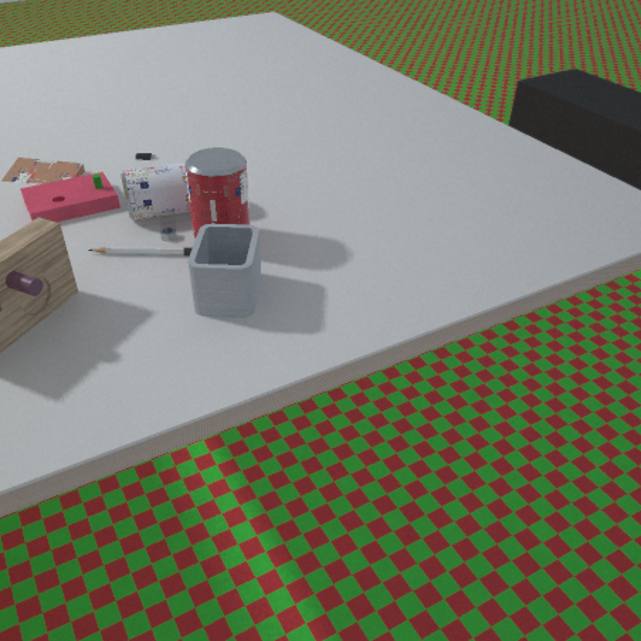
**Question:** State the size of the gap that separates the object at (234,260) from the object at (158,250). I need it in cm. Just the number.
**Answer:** 4.0

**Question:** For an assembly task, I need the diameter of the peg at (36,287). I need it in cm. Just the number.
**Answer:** 1.8

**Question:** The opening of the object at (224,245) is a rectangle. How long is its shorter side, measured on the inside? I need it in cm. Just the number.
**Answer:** 5.5

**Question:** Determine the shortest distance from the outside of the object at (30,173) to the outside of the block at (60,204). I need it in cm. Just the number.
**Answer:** 1.5

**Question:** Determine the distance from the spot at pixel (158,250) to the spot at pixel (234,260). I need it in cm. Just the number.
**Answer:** 10.9

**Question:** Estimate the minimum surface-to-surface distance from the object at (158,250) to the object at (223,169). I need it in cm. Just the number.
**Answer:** 1.1

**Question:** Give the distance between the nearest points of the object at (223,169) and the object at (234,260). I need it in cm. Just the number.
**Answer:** 3.9

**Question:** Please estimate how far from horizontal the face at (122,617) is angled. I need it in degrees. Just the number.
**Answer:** 0

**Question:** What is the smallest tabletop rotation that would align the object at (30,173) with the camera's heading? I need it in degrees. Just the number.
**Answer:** 81

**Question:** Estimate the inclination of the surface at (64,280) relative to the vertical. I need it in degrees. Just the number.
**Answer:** 0

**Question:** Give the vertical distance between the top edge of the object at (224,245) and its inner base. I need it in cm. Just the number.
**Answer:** 5.8

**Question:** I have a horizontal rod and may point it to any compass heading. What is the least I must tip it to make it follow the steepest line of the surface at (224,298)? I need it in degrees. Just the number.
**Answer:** 90

